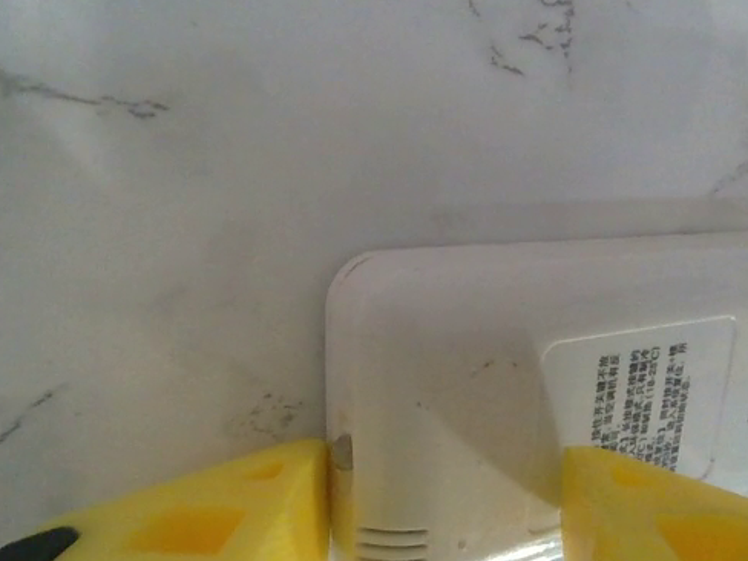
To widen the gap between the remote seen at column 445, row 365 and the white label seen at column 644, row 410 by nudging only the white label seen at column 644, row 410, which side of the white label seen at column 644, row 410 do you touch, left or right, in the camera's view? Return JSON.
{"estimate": "left"}

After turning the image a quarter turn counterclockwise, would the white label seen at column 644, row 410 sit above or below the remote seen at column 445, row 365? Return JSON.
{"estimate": "above"}

